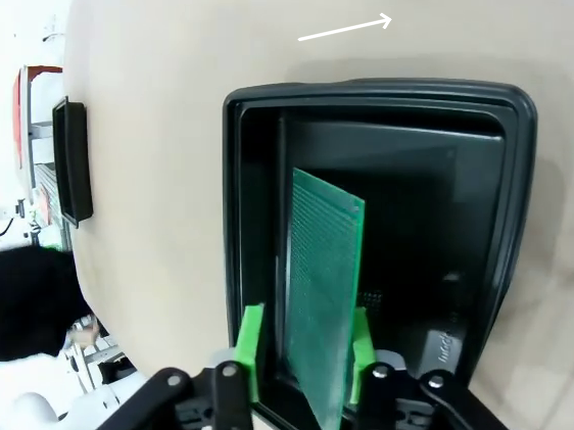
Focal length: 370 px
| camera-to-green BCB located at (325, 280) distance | 6 inches |
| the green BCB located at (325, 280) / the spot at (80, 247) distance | 24 inches |
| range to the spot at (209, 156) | 10 inches |
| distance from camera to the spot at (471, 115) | 4 inches |
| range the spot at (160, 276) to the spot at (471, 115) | 12 inches |
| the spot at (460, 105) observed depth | 4 inches |
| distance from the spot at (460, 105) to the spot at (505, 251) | 2 inches |
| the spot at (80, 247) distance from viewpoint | 24 inches |
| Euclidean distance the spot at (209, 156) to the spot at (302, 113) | 4 inches |
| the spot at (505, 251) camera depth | 4 inches |
